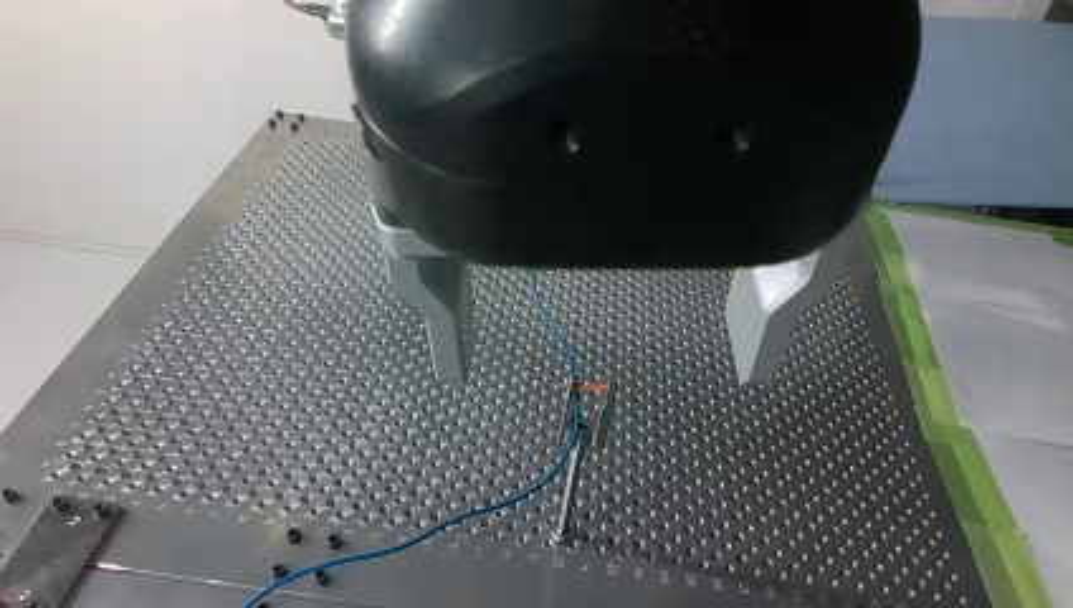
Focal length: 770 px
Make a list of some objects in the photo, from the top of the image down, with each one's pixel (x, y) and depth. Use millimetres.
- metal rod: [560, 533], 591 mm
- metal bar: [67, 533], 548 mm
- green tape: [1003, 558], 625 mm

